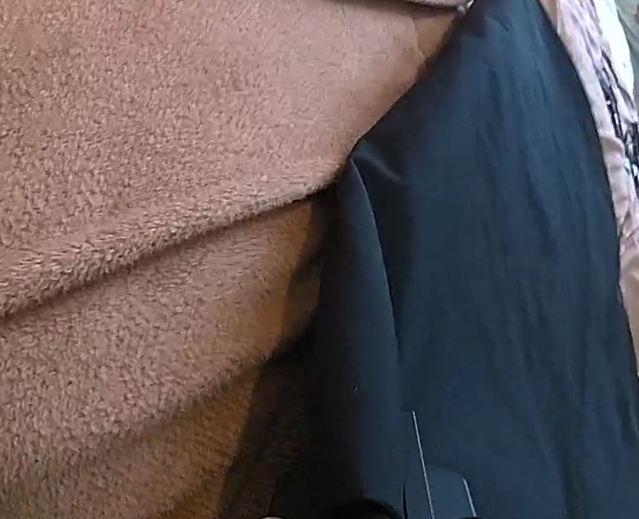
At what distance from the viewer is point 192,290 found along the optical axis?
0.328ft

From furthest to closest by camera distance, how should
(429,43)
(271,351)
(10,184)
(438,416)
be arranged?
(429,43), (438,416), (271,351), (10,184)

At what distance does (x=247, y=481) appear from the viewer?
10.5cm

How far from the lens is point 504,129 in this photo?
0.207 meters

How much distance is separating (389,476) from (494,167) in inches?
5.60

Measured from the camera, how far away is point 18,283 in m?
0.069

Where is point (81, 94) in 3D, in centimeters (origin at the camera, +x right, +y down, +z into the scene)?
(-4.3, -3.0, 8.7)

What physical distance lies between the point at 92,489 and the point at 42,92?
2.59 inches

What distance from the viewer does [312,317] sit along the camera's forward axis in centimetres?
12.6

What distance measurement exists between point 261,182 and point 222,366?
0.043 meters

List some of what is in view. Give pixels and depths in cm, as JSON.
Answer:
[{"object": "pants", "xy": [492, 249], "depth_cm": 18.6}, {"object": "blanket", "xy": [10, 73], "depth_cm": 7.4}]

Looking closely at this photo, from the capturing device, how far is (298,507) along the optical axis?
3.44 inches

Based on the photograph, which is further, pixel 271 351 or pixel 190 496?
pixel 271 351

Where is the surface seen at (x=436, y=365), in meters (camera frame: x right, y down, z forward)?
(0.034, 0.031, 0.155)

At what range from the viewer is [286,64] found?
0.452 feet

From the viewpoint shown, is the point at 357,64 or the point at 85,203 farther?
the point at 357,64

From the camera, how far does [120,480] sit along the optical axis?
3.21 inches

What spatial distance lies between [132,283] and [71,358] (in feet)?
0.058
